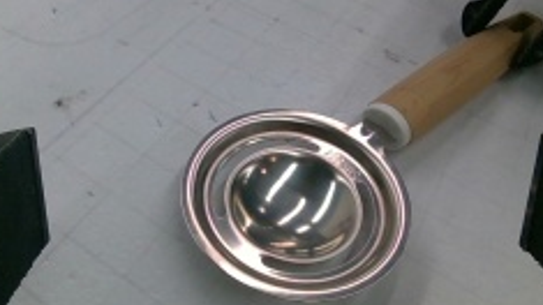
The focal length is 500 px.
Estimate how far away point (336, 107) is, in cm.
20.7
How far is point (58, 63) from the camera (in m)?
0.207
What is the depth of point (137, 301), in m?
0.147
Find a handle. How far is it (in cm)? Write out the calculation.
Location: (412, 107)
Edges: (442, 53), (471, 97)
Apparent span = sqrt((471 - 442)^2 + (97 - 53)^2) = 53 px
Actual span ≈ 2.1 cm
Depth = focal length * actual span / apparent span = 500 * 2.1 / 53 = 19.8 cm
